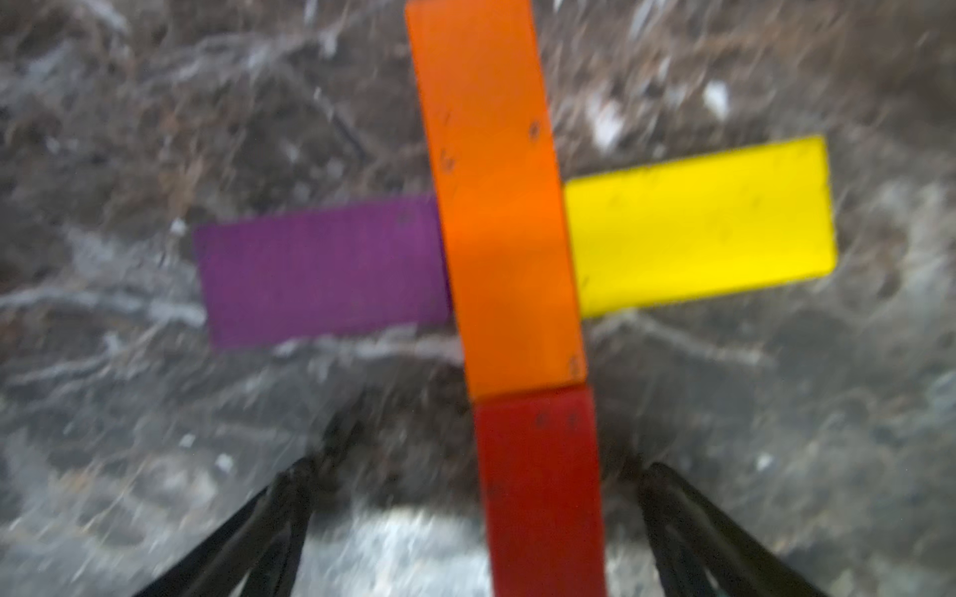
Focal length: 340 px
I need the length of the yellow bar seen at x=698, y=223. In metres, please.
My estimate is 0.06 m.
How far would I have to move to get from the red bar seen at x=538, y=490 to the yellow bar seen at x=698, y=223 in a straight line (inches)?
Close to 3 in.
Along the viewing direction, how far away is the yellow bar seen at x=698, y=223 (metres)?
I'd estimate 0.08 m.
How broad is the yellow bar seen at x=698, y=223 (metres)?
About 0.03 m.
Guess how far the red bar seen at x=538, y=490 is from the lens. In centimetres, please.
8 cm.
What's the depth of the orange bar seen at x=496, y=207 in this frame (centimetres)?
Depth: 8 cm.
